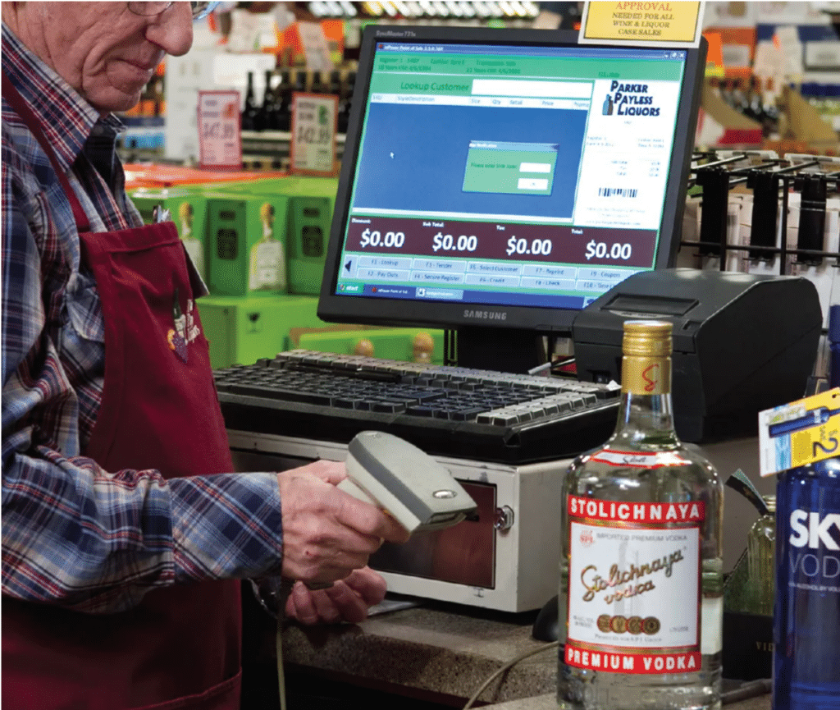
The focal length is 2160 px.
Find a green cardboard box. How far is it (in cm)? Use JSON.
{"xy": [381, 343], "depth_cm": 313.9}
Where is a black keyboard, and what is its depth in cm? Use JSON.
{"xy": [419, 406], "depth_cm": 195.9}
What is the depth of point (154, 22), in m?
1.841
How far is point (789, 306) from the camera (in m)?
1.953
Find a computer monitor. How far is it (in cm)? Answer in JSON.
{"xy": [506, 183], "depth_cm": 222.7}
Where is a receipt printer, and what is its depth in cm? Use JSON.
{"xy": [711, 342], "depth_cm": 188.3}
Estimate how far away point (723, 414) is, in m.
1.891
